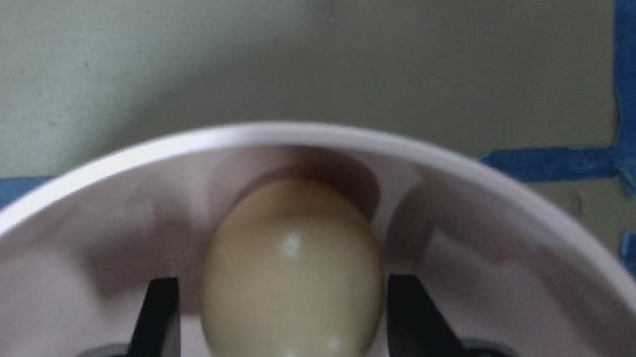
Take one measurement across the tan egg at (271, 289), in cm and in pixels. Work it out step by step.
Real size ≈ 4.2 cm
Endpoints: (202, 289), (382, 289)
Apparent size = 382 - 202 = 180 px
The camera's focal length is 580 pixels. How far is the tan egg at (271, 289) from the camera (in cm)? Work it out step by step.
Depth = focal length * real size / apparent size = 580 * 4.2 / 180 = 13.5 cm
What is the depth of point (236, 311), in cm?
13.2
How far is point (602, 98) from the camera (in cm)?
16.1
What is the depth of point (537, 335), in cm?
16.6
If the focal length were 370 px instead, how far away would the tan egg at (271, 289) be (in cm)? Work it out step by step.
Depth = focal length * real size / apparent size = 370 * 4.2 / 180 = 8.6 cm
